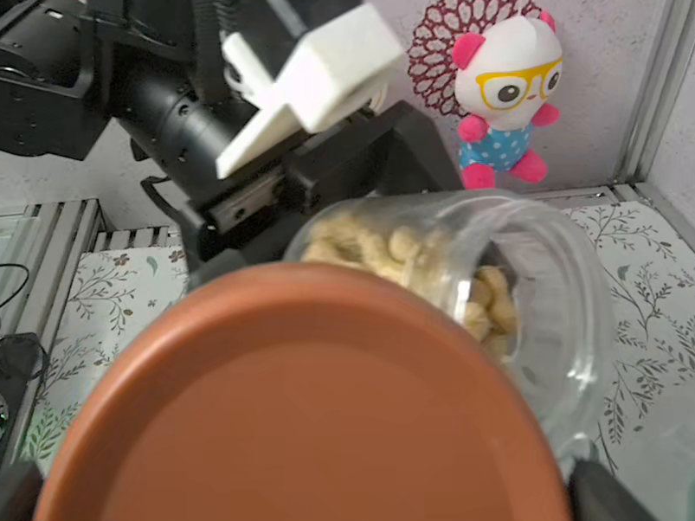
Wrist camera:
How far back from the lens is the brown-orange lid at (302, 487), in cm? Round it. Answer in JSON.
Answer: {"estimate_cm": 9}
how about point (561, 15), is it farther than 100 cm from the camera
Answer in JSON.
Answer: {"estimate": false}
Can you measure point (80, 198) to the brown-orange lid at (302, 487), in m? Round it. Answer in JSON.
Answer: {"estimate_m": 0.76}
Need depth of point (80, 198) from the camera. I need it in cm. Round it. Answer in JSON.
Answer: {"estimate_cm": 75}
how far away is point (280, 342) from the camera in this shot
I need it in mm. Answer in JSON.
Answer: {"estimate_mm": 84}
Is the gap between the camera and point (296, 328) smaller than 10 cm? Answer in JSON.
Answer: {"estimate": true}
